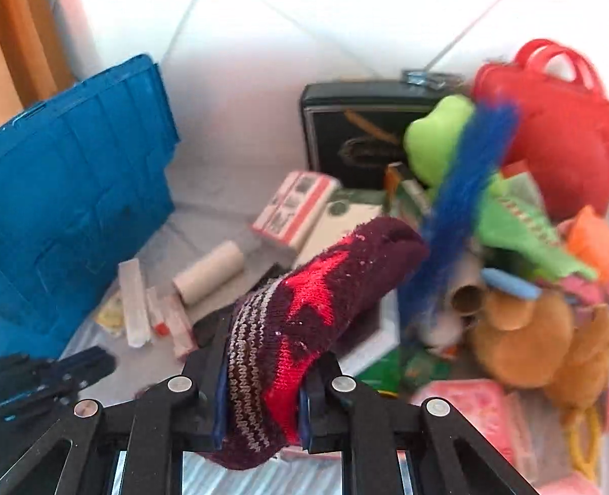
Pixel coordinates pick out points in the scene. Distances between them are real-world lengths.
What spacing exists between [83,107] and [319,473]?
490 mm

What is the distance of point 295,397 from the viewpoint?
0.271 ft

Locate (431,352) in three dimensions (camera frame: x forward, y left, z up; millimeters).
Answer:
(285, -130, -104)

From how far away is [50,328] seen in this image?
0.301m

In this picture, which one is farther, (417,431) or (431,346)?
(431,346)

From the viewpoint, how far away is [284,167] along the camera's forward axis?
65.2cm

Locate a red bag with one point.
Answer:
(561, 140)

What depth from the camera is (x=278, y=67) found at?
1.717 feet

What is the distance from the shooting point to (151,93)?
403 mm

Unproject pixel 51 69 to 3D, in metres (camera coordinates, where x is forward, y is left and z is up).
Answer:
(0.460, 0.571, 0.423)

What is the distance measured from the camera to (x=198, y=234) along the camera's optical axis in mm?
519

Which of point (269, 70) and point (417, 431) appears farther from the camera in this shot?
point (269, 70)

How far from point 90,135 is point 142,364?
0.997 ft

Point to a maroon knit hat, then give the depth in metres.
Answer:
(318, 302), 0.097 metres

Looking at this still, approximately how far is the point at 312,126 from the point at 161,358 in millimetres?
395

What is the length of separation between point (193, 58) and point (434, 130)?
1.607 feet

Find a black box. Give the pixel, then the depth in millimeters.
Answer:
(349, 130), 450 millimeters

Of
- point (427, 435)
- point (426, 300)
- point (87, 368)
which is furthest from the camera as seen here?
point (426, 300)

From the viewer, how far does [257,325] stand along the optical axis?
0.095 m

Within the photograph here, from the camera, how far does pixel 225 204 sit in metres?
0.574
